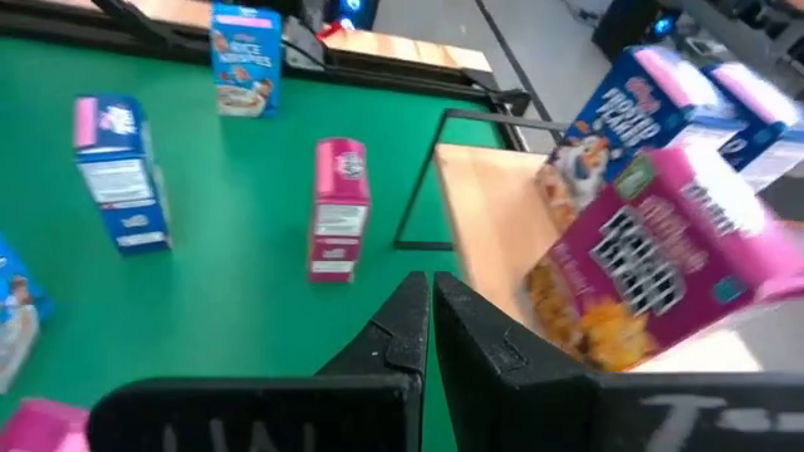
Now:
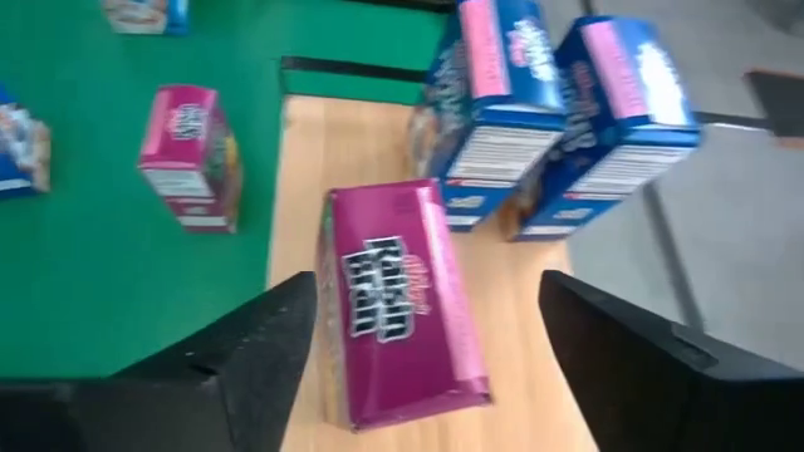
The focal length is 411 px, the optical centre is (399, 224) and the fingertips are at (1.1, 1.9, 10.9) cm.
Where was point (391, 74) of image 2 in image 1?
[521, 124]
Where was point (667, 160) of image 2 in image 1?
[801, 156]
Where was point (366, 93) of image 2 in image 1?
[495, 144]
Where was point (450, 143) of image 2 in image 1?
[644, 148]
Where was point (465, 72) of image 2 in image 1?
[658, 93]
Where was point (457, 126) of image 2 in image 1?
[648, 135]
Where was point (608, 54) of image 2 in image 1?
[739, 86]
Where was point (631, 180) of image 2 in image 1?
[770, 175]
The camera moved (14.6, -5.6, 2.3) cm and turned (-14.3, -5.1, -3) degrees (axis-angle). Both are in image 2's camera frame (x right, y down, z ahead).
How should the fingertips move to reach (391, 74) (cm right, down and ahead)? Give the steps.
Match in image 1: (521, 124)
Lens distortion: small
Corrected for the turn = (521, 124) rotated by (14.3, 5.1, 3) degrees = (586, 9)
Disparity in x = 586 - 391 = 195 px
Pixels from centre = 586 - 399 = 187 px
Depth = (focal length * move right - pixels from centre * move ahead) / disparity = (411 * 14.6 - 187 * 2.3) / 195 = (6000.6 - 430.1) / 195 = 5570.5 / 195 = 28.6 cm
Right of the camera = (x - centre x) * depth / focal length = (391 - 399) * 28.6 / 411 = -0.6 cm
Down from the camera = (y - centre y) * depth / focal length = (74 - 224) * 28.6 / 411 = -10.4 cm
Offset = (right, down, depth) - fingertips = (-0.6, -10.4, 28.6) - (1.1, 1.9, 10.9) = (-1.7, -12.3, 17.7) cm
Is that point where the fingertips would close? no
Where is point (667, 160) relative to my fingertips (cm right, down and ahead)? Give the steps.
Match in image 1: (801, 156)
Lens distortion: small
Corrected for the turn = (801, 156) rotated by (14.3, 5.1, 3) degrees = (922, 57)
Disparity in x = 922 - 667 = 255 px
Pixels from centre = 922 - 399 = 523 px
Depth = (focal length * move right - pixels from centre * move ahead) / disparity = (411 * 14.6 - 523 * 2.3) / 255 = (6000.6 - 1202.9) / 255 = 4797.7 / 255 = 18.8 cm
Right of the camera: about 12.4 cm
Down from the camera: about -3.0 cm
Offset = (right, down, depth) - fingertips = (12.4, -3.0, 18.8) - (1.1, 1.9, 10.9) = (11.3, -4.9, 7.9) cm
Is that point where the fingertips would close? no
